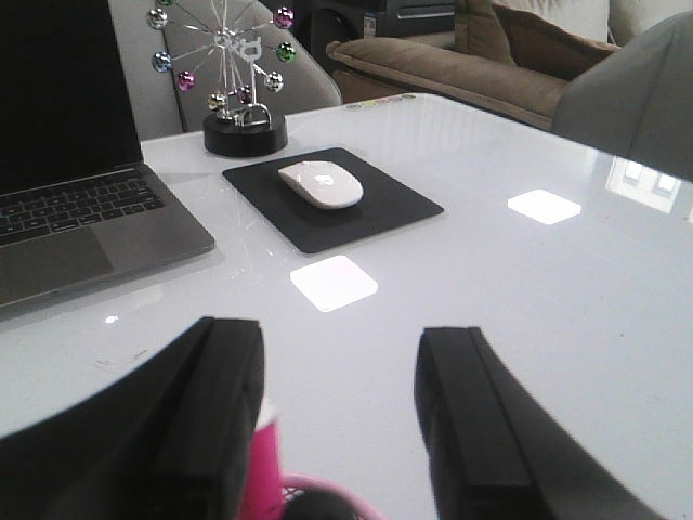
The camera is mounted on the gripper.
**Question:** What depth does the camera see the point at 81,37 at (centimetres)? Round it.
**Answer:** 53 centimetres

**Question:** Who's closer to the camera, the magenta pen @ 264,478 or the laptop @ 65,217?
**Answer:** the magenta pen

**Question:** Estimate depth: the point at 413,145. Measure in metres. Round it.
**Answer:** 0.70 metres

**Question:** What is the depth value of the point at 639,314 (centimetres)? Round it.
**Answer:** 41 centimetres

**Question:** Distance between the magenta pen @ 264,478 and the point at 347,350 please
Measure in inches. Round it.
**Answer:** 9 inches

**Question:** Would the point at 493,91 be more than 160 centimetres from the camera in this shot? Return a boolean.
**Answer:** false

